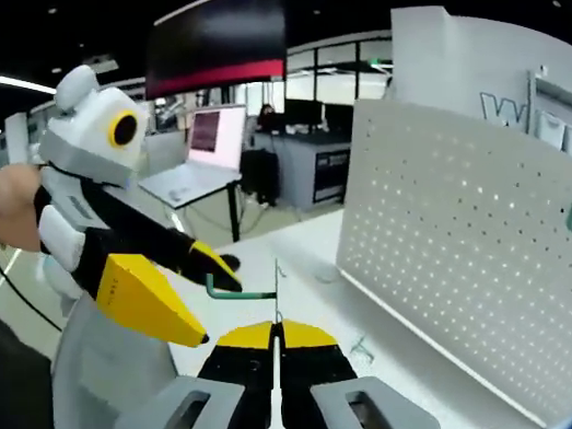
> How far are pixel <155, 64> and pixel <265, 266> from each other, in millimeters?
Looks like 812 mm.
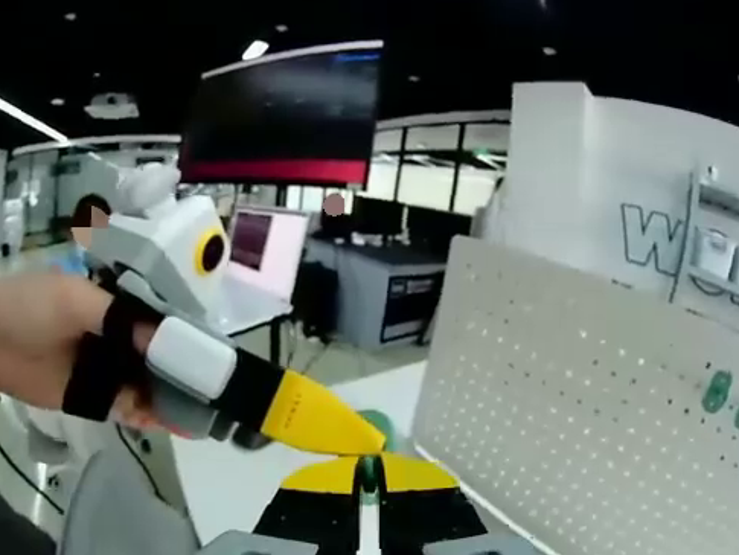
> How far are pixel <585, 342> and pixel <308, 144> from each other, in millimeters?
Looks like 621 mm.
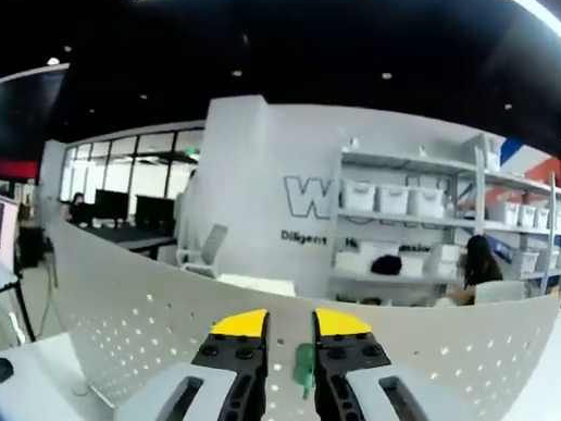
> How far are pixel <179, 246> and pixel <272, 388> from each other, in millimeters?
Looks like 2594 mm.
